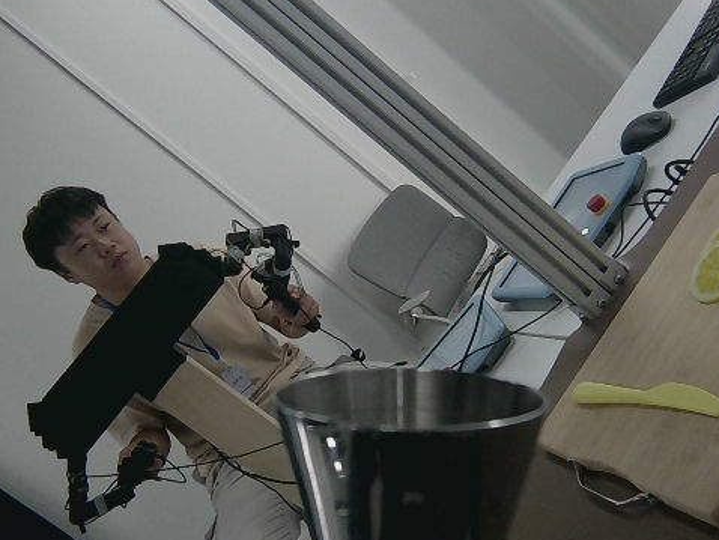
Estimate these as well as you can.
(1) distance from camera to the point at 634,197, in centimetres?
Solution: Depth: 111.9 centimetres.
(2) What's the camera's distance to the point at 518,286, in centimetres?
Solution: 120.3 centimetres from the camera.
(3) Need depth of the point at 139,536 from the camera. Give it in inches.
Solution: 94.5 inches from the camera.
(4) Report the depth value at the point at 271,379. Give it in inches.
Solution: 68.7 inches, roughly.
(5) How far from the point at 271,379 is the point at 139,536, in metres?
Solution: I get 1.069 metres.
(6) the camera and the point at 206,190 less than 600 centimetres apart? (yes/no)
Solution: Yes.
